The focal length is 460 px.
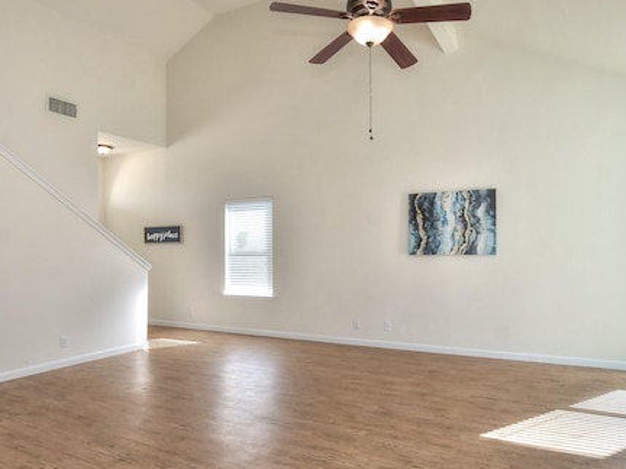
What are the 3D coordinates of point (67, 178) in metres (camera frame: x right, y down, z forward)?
(-3.45, -0.78, 6.91)

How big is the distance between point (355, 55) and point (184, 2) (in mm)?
2939

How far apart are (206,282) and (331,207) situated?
2.57 meters

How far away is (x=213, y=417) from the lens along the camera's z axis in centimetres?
359

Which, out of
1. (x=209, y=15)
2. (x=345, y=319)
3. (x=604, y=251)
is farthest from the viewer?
(x=209, y=15)

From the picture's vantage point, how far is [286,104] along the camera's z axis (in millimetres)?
6780

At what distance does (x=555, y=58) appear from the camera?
15.9 ft

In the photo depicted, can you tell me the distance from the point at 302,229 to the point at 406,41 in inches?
112

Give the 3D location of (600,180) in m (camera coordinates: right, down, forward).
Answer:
(3.09, -0.58, 4.60)

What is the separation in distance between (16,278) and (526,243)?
5.45 metres

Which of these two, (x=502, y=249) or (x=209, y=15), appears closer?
(x=502, y=249)

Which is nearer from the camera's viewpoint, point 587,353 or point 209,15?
point 587,353

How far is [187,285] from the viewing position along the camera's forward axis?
7.75 metres

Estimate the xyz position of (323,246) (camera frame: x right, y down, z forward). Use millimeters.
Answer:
(173, 177, 6399)

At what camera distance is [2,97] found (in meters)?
6.33

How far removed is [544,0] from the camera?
3.80 meters

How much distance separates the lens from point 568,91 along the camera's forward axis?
4.78 m

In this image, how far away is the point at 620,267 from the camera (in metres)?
4.48

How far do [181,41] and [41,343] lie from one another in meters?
5.18

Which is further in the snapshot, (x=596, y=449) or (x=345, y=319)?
(x=345, y=319)

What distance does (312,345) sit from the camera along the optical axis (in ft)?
20.4

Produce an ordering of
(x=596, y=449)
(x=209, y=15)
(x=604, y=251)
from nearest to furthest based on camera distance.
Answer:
1. (x=596, y=449)
2. (x=604, y=251)
3. (x=209, y=15)

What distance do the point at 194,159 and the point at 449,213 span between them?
435cm
